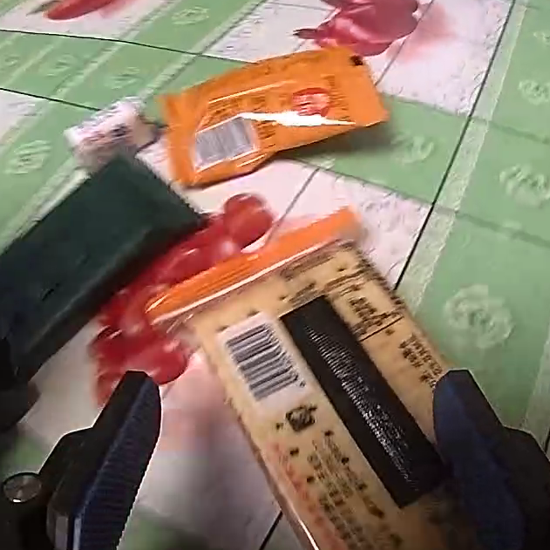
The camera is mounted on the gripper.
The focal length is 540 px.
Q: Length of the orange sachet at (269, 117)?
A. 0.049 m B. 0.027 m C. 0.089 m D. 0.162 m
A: C
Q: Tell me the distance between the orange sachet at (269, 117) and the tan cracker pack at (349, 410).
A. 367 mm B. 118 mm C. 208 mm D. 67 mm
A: B
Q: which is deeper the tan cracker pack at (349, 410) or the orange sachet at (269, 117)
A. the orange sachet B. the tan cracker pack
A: A
